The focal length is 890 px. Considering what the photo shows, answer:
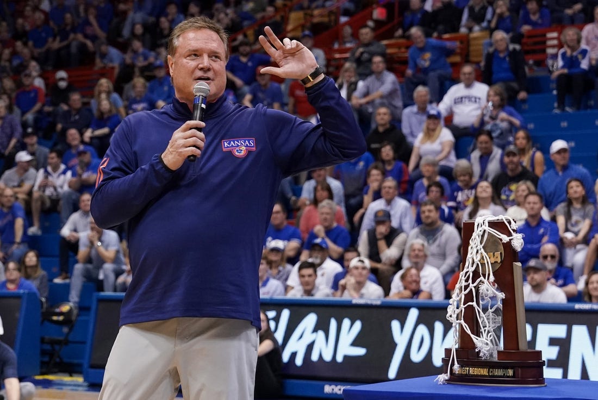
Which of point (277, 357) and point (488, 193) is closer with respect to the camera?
point (277, 357)

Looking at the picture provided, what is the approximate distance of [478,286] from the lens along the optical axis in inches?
140

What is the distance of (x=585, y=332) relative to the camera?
7.18 meters

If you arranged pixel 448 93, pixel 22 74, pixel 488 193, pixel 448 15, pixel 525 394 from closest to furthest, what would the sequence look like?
pixel 525 394, pixel 488 193, pixel 448 93, pixel 448 15, pixel 22 74

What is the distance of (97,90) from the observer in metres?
16.8

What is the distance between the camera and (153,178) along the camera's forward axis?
313 centimetres

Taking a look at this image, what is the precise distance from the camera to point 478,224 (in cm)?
362

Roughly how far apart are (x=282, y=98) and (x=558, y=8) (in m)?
5.11

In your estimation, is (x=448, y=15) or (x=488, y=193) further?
(x=448, y=15)

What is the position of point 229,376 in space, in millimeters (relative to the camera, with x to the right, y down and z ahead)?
(-245, 623, 3139)

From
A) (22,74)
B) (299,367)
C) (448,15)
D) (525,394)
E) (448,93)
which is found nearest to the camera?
(525,394)

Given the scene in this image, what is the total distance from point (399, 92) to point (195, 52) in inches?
452

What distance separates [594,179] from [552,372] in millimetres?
5561

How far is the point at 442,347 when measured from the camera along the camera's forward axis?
7777mm

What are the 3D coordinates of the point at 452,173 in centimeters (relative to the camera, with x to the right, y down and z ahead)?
(216, -37, 1248)

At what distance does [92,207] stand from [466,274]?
1.49m

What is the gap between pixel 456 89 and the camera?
13781 mm

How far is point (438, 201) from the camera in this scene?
11352 millimetres

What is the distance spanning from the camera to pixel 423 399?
3164 millimetres

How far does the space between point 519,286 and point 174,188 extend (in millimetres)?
1394

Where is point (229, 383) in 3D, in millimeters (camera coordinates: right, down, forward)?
(-246, 647, 3131)

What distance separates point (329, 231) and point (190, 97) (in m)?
8.58
